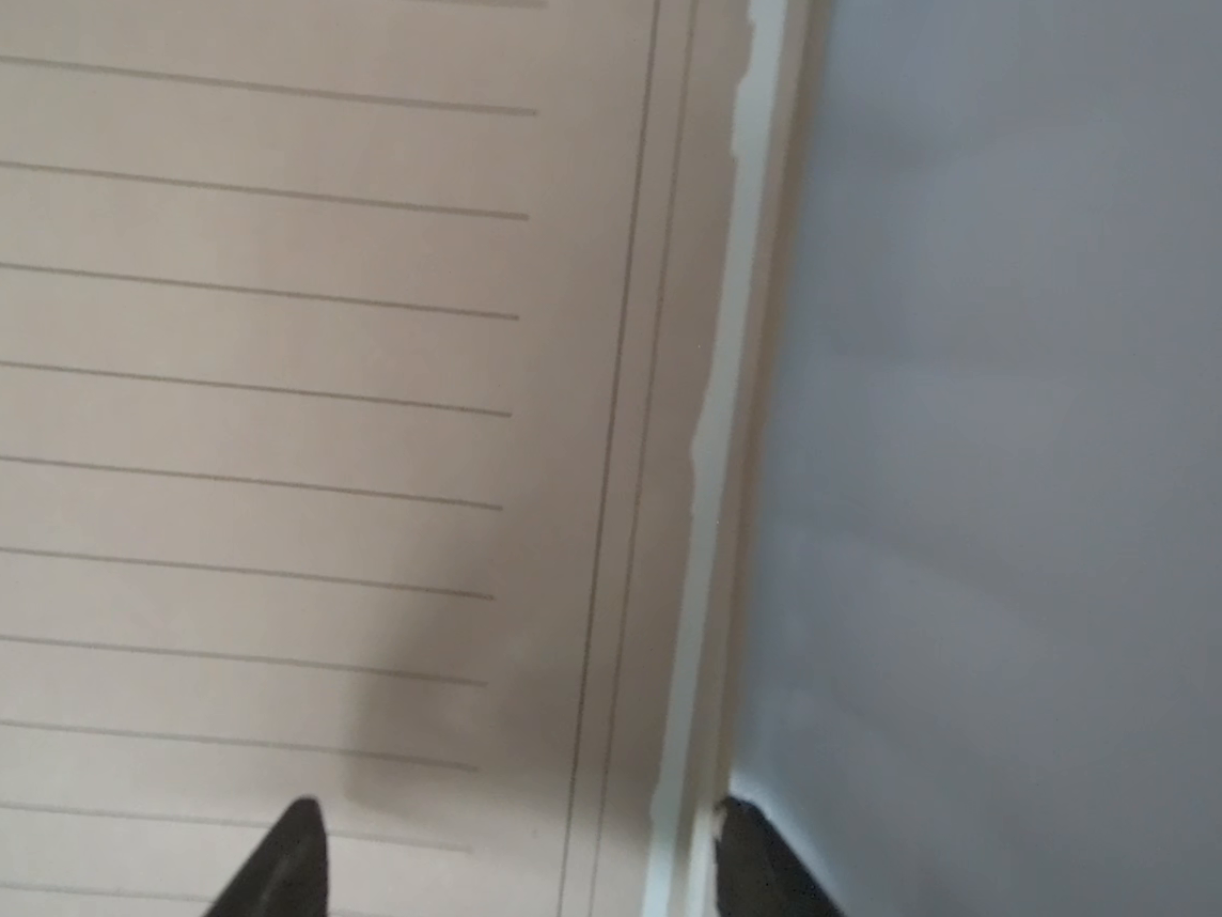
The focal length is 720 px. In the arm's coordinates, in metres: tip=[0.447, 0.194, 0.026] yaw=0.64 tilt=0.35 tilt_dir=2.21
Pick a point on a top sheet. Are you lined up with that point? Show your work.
Top sheet: at (69, 328)
Going straight down, the gripper lands at: (522, 799)
Gap right in the picture ≈ -0.059 m
Gap up in the picture ≈ 0.061 m
Picture right, in the arm's axes = (cos(yaw), sin(yaw)) = (cos(0.64), sin(0.64)) = (0.802, 0.597)
Picture up, in the arm's axes = (-sin(yaw), cos(yaw)) = (-0.597, 0.802)
Move = gap right × picture right + gap up × picture up = -0.059 × (0.802, 0.597) + 0.061 × (-0.597, 0.802) = (-0.084, 0.014) m
New position = tip + move = (0.447, 0.194) + (-0.084, 0.014) = (0.363, 0.208) m
Distance to move = √((-0.084)² + 0.014²) = 0.085 m
Lined up (within 0.02 m)? 0.085 ≥ 0.02, so no
